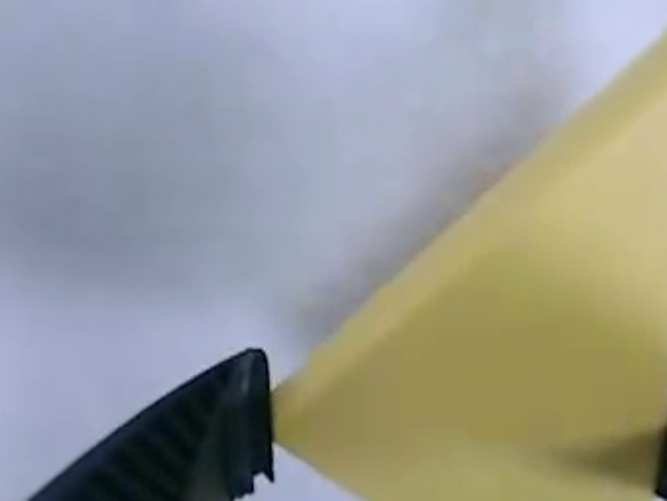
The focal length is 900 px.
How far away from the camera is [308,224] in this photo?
0.456ft

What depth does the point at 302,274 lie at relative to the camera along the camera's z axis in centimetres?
14.4

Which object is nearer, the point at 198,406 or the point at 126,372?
the point at 198,406

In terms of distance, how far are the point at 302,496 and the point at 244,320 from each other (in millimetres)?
39

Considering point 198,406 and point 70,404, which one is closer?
point 198,406

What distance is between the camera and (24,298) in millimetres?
151

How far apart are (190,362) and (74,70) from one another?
0.176 feet

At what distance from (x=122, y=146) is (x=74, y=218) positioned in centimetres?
1.6

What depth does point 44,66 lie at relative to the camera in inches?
5.16

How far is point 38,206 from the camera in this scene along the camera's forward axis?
0.143 metres

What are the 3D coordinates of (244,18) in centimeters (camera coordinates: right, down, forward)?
(-1.2, -3.2, 12.4)

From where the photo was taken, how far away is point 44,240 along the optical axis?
0.146 m

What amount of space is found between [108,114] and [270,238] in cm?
3.1

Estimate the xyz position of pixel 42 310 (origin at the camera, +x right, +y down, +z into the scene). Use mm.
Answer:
(-49, 10, 152)

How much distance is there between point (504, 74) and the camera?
0.421 feet

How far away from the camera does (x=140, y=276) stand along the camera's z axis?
14.8 cm

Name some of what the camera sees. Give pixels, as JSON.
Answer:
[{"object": "yellow triangle", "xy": [530, 372]}]
